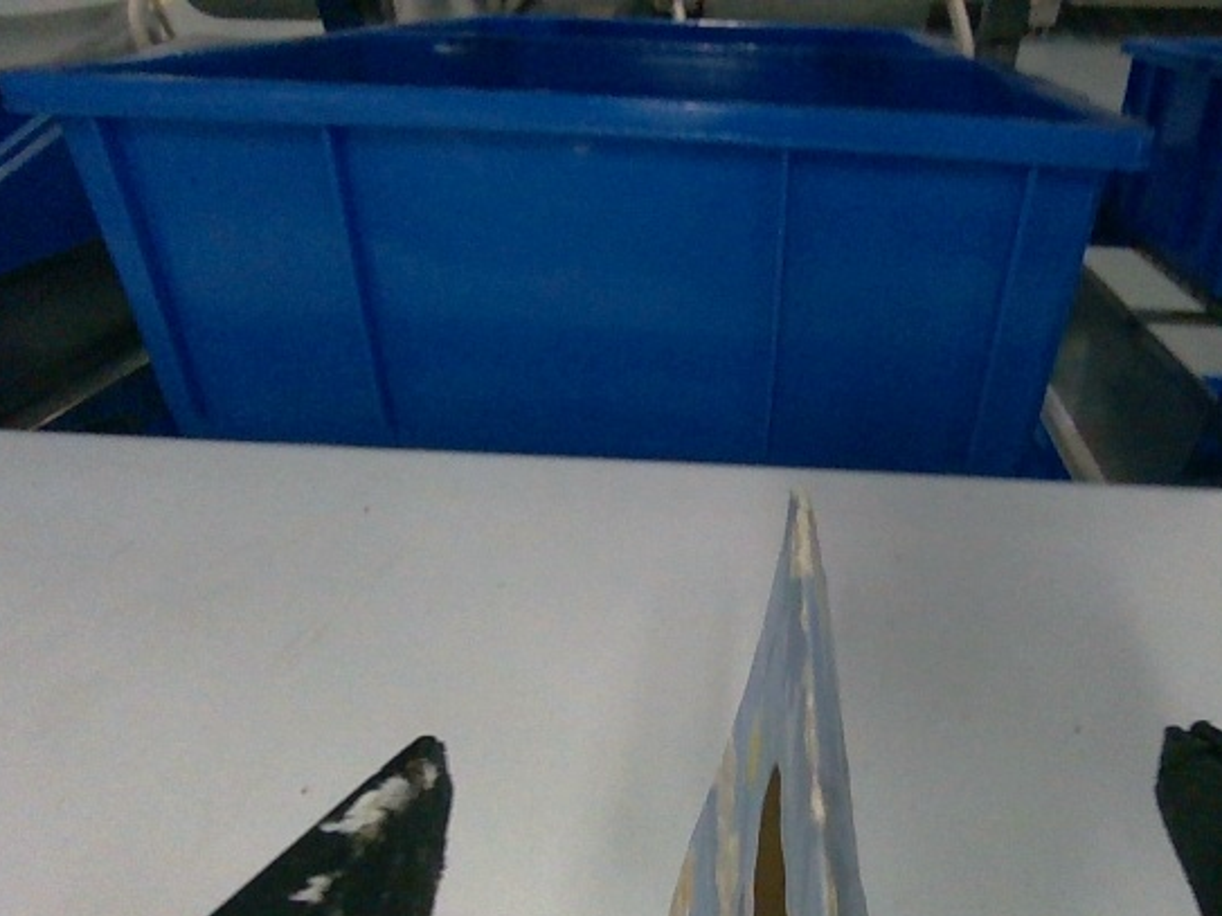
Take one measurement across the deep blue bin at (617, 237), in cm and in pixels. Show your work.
True span ≈ 42.4 cm
Endpoints: (100, 214), (1078, 259)
Span in the image = √((1078 − 100)² + (259 − 214)²) = 979 px
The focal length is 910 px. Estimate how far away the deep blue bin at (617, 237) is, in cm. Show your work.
Distance = focal length × true span / span in the image = 910 × 42.4 / 979 = 39.4 cm
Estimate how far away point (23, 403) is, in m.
0.53
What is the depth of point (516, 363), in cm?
42.1
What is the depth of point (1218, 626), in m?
0.32
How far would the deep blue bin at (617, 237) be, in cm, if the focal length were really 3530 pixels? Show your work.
Distance = focal length × true span / span in the image = 3530 × 42.4 / 979 = 152.9 cm
